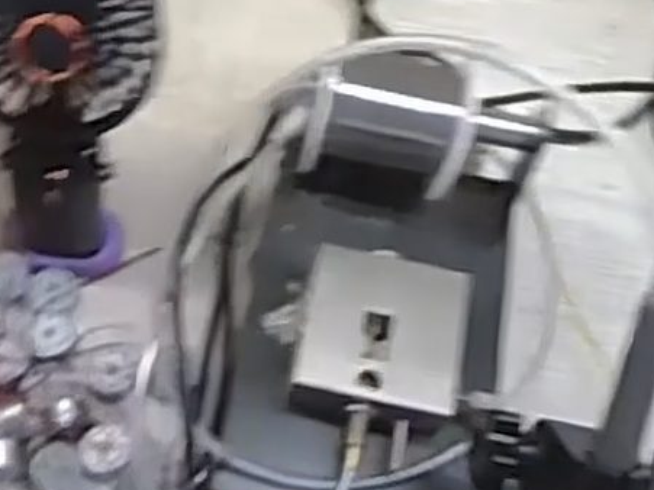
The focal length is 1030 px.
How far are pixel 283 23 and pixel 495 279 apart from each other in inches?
9.37

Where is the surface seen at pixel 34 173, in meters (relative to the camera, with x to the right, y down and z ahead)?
(-0.131, -0.032, 0.449)

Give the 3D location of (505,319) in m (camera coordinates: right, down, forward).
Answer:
(0.077, 0.034, 0.473)

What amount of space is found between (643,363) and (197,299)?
23.0cm

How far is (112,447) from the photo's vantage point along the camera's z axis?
45.6 centimetres

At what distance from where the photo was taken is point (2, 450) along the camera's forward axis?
44.0cm

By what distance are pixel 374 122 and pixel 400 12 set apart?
20.8 centimetres

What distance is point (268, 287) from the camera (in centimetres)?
45.9

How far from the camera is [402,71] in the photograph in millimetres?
443

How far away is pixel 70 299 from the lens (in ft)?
1.617

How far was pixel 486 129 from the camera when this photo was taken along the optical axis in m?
0.441

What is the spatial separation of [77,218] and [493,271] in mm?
194

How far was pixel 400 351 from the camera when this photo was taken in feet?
1.386

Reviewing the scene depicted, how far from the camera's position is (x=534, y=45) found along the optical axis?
2.092ft

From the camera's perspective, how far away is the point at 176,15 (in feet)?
2.113

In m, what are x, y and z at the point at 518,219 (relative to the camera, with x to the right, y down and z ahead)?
(0.085, -0.011, 0.493)
